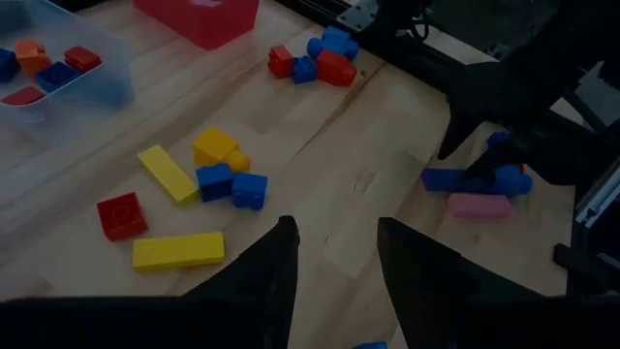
1. The small blue block @ (214, 175) would fall on which page of a book spread, left or right, if the image is printed mirrored?
Right
2. If a cloth is pulled across the picture starting from the left edge, which gets covered first: the yellow block @ (190, 250) or the smaller blue block @ (59, 73)?
The smaller blue block
